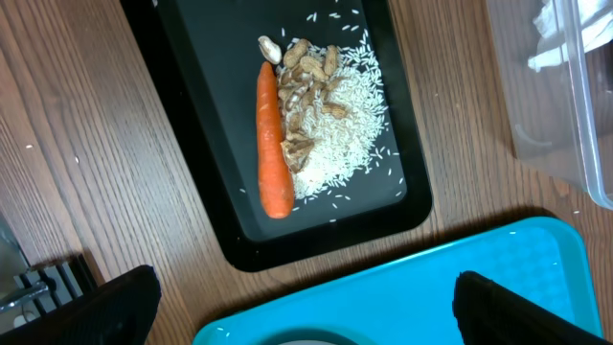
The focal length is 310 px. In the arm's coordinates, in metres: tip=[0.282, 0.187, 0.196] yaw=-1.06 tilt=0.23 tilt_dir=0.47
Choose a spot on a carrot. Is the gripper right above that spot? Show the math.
Carrot: at (275, 182)
Spot straight below the gripper: (305, 166)
Gap right in the image ≈ -0.025 m
Gap up in the image ≈ -0.014 m
Image right, in the arm's axes = (cos(yaw), sin(yaw)) = (cos(-1.06), sin(-1.06)) = (0.489, -0.872)
Image up, in the arm's axes = (-sin(yaw), cos(yaw)) = (0.872, 0.489)
Move = gap right × image right + gap up × image up = -0.025 × (0.489, -0.872) + (-0.014) × (0.872, 0.489) = (-0.024, 0.015) m
Target = tip + move = (0.282, 0.187) + (-0.024, 0.015) = (0.258, 0.202) m
Length of the move = √((-0.024)² + 0.015²) = 0.028 m
Lined up (within 0.02 m)? 0.028 ≥ 0.02, so no
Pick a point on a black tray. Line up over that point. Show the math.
Black tray: at (196, 34)
Spot straight below the gripper: (305, 166)
Gap right in the image ≈ -0.094 m
Gap up in the image ≈ 0.110 m
Image right, in the arm's axes = (cos(yaw), sin(yaw)) = (cos(-1.06), sin(-1.06)) = (0.489, -0.872)
Image up, in the arm's axes = (-sin(yaw), cos(yaw)) = (0.872, 0.489)
Move = gap right × image right + gap up × image up = -0.094 × (0.489, -0.872) + 0.110 × (0.872, 0.489) = (0.050, 0.136) m
Target = tip + move = (0.282, 0.187) + (0.050, 0.136) = (0.332, 0.323) m
Length of the move = √(0.050² + 0.136²) = 0.145 m
Lined up already (within 0.02 m)? 0.145 ≥ 0.02, so no
